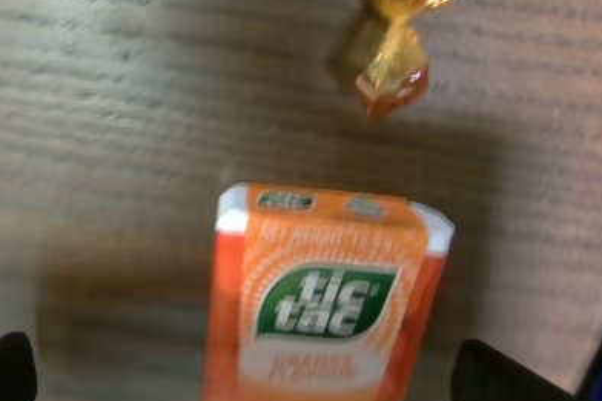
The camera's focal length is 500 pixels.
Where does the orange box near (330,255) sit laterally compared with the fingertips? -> right by 0.6 in
